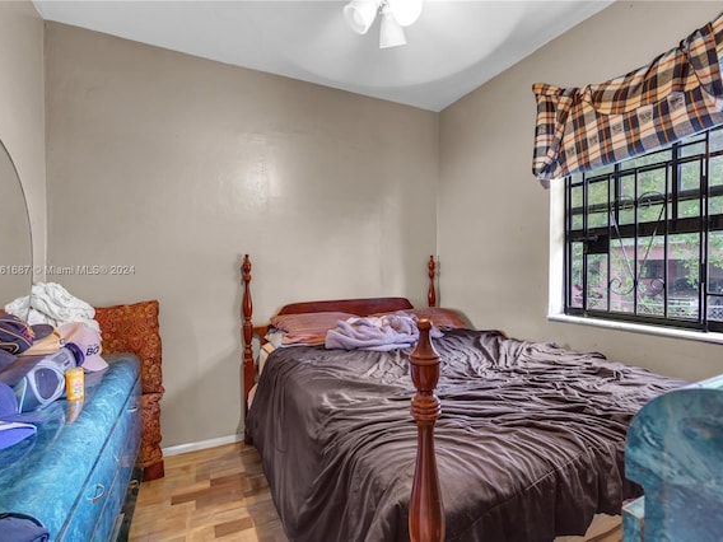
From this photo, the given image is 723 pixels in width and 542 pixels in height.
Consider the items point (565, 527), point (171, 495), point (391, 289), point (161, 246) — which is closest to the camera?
point (565, 527)

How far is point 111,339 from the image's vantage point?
214 centimetres

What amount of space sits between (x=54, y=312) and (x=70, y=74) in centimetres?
138

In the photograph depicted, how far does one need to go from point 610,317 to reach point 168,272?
104 inches

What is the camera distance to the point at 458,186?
3.05 meters

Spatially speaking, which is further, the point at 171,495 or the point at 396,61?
the point at 396,61

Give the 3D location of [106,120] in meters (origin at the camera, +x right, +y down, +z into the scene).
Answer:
(-1.49, -0.88, 2.31)

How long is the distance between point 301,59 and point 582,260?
7.19 feet

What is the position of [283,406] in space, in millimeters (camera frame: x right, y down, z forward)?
(-356, 624, 1775)

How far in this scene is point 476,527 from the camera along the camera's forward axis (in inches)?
31.5

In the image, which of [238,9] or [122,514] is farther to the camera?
[238,9]

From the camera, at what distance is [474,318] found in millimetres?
2939

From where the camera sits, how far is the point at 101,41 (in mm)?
2300

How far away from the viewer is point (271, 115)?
2.69 metres

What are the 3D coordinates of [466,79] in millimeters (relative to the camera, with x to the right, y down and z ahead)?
(769, -1393, 2737)

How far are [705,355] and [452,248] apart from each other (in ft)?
5.87

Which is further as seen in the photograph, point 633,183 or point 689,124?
point 633,183

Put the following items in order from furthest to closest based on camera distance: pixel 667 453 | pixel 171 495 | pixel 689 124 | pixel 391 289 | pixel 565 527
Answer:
pixel 391 289
pixel 171 495
pixel 689 124
pixel 565 527
pixel 667 453

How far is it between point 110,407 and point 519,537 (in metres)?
1.30

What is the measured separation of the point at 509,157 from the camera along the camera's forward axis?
8.44 feet

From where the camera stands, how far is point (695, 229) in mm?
1722

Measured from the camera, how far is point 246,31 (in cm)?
225

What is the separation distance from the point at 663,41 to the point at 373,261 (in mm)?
2105
